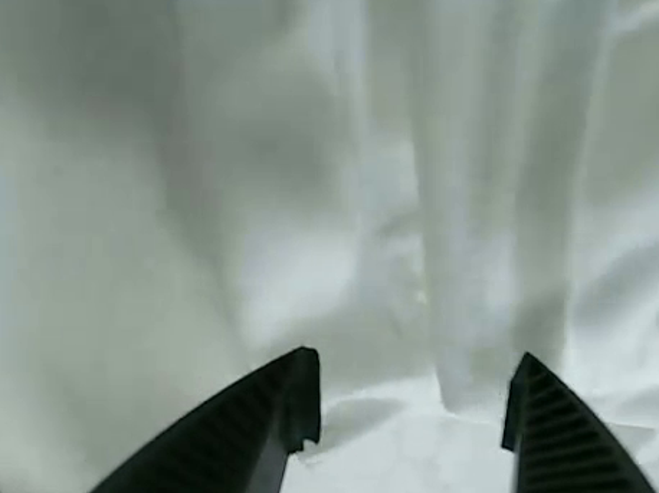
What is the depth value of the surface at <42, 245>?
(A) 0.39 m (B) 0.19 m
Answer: (B)
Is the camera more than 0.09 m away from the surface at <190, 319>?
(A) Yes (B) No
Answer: (A)
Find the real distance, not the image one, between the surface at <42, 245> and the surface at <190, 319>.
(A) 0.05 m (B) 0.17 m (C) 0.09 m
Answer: (A)
